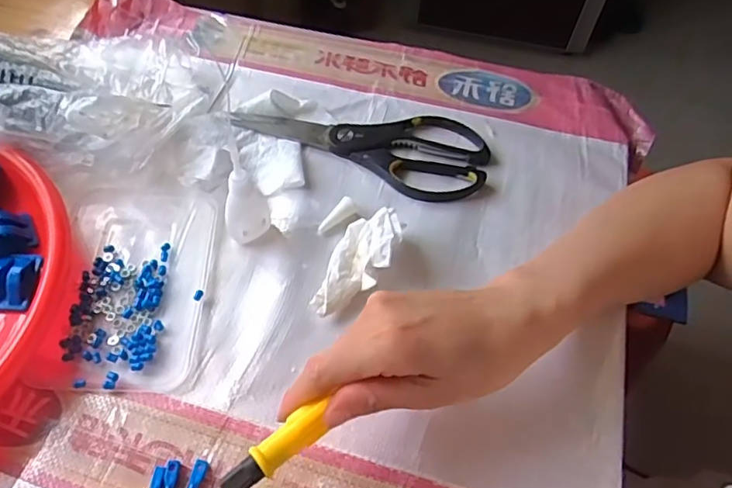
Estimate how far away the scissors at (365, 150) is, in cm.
49.3
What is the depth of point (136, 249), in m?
0.410
